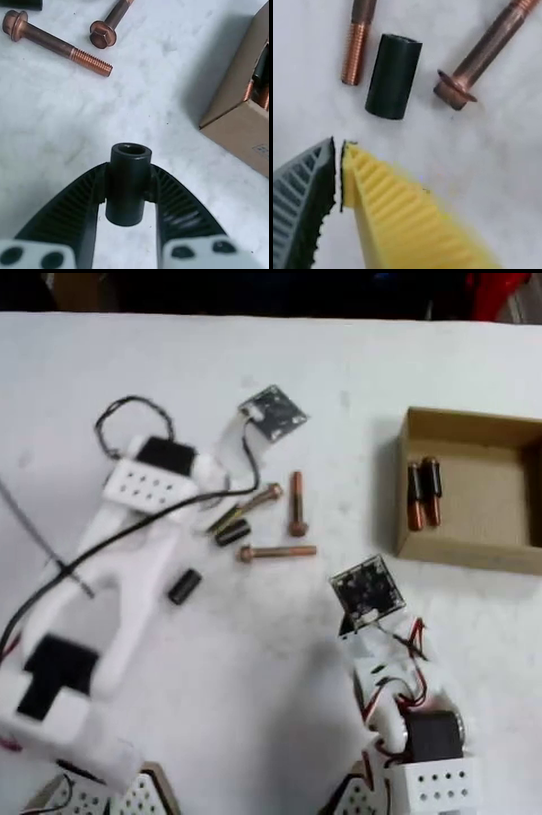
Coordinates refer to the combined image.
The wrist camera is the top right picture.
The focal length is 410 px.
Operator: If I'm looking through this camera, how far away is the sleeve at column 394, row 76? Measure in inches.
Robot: 6.6 in from the camera.
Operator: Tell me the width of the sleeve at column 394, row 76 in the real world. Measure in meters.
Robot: It measures about 0.017 m.
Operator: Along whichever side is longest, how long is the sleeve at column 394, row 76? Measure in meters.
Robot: 0.035 m.
